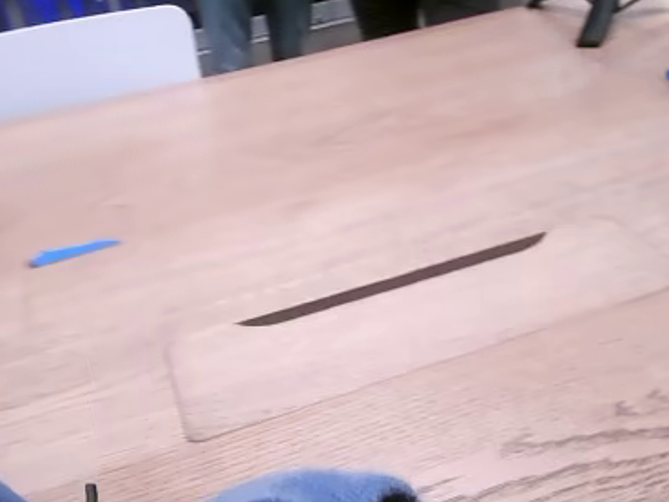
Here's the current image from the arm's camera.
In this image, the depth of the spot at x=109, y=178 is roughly 24 in.
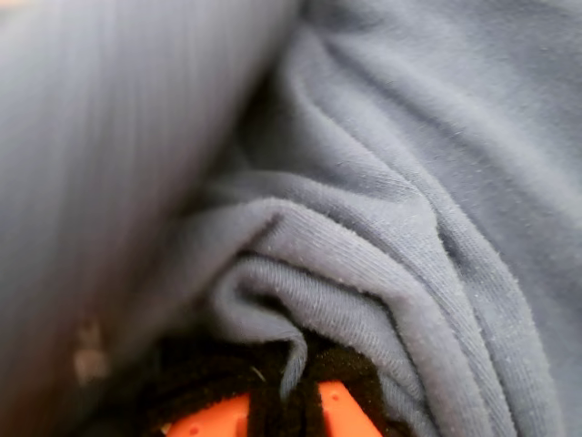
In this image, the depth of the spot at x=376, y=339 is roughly 3 in.
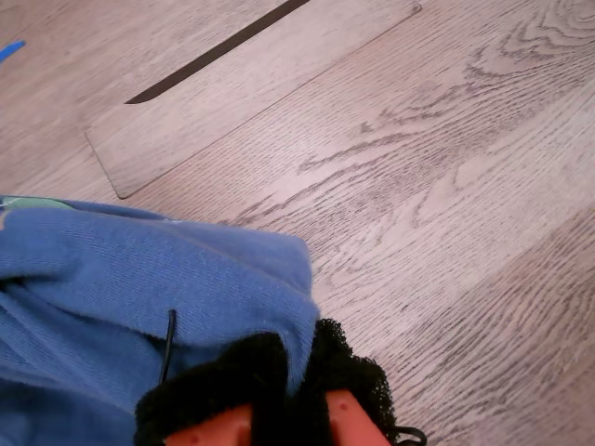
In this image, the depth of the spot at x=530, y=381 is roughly 8 in.
